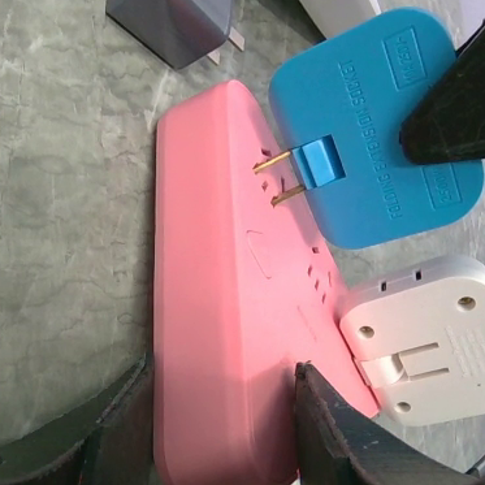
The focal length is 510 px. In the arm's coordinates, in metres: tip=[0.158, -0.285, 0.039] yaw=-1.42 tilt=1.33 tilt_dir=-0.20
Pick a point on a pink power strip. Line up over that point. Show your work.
Pink power strip: pixel (249, 282)
Spot straight below the gripper: (229, 371)
Offset right in the image ≈ -0.008 m (measured parallel to the ground, though from here the point appears right of the landing spot)
Offset up in the image ≈ 0.022 m
Image right, in the arm's axes = (cos(yaw), sin(yaw)) = (cos(-1.42), sin(-1.42)) = (0.150, -0.989)
Image up, in the arm's axes = (-sin(yaw), cos(yaw)) = (0.989, 0.150)
Move = offset right · image right + offset up · image up = -0.008 · (0.150, -0.989) + 0.022 · (0.989, 0.150) = (0.021, 0.011) m
New position = tip + move = (0.158, -0.285) + (0.021, 0.011) = (0.179, -0.274) m
Length of the move = √(0.021² + 0.011²) = 0.024 m
Lined up to begin with (within 0.02 m)? 0.024 ≥ 0.02, so no
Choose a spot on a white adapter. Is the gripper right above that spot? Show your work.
White adapter: pixel (425, 330)
Spot straight below the gripper: (229, 371)
Offset right in the image ≈ 0.072 m
Offset up in the image ≈ 0.021 m
Image right, in the arm's axes = (cos(yaw), sin(yaw)) = (cos(-1.42), sin(-1.42)) = (0.150, -0.989)
Image up, in the arm's axes = (-sin(yaw), cos(yaw)) = (0.989, 0.150)
Move = offset right · image right + offset up · image up = 0.072 · (0.150, -0.989) + 0.021 · (0.989, 0.150) = (0.032, -0.068) m
New position = tip + move = (0.158, -0.285) + (0.032, -0.068) = (0.190, -0.353) m
Length of the move = √(0.032² + (-0.068)²) = 0.075 m
Lined up (within 0.02 m)? 0.075 ≥ 0.02, so no
